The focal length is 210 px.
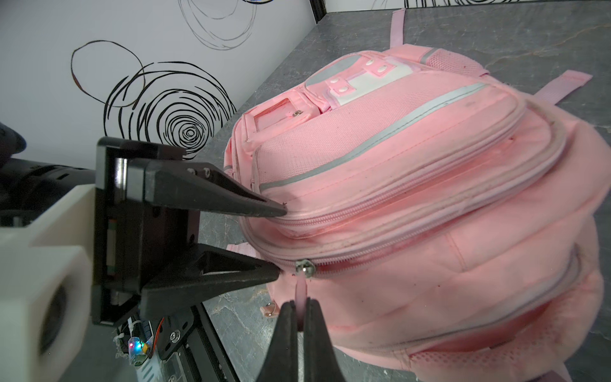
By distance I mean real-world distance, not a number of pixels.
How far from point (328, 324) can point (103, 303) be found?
0.456 feet

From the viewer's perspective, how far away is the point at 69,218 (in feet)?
0.302

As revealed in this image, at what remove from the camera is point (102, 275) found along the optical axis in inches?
4.49

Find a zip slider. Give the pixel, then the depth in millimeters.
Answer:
(303, 266), 142 millimeters

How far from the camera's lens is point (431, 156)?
14.1 centimetres

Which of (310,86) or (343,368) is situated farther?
(310,86)

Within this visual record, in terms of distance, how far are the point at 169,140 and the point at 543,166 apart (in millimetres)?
669

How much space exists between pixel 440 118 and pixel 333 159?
0.275 ft

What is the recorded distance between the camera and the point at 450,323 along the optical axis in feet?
0.422

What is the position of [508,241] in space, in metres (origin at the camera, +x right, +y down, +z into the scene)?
(0.127, 0.030, 0.129)

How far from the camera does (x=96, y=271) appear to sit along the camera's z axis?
0.113 meters

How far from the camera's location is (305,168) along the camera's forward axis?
0.614 feet

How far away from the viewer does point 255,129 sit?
12.01 inches

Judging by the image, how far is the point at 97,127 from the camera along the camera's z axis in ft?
1.533

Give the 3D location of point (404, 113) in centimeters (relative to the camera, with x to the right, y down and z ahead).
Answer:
(9.4, -6.2, 18.8)

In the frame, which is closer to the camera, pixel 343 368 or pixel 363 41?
pixel 343 368

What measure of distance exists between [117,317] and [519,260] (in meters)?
0.238

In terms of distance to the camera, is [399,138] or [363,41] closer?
[399,138]
